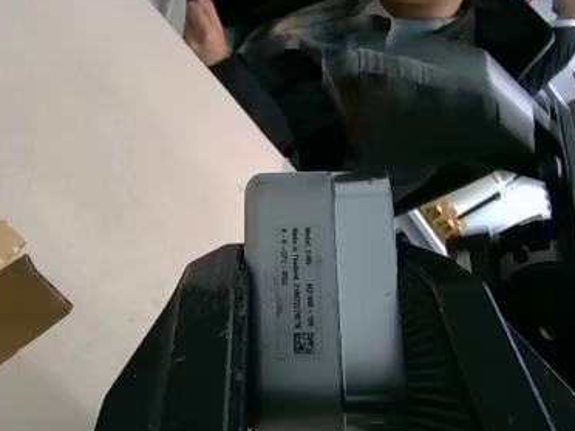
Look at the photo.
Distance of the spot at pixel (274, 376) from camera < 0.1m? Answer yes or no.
yes

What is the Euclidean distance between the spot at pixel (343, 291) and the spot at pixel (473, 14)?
approx. 1.040m

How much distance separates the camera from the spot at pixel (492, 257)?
approx. 0.164m

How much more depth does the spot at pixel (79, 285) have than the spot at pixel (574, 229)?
approx. 0.120m

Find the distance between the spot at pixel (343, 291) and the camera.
approx. 0.084m

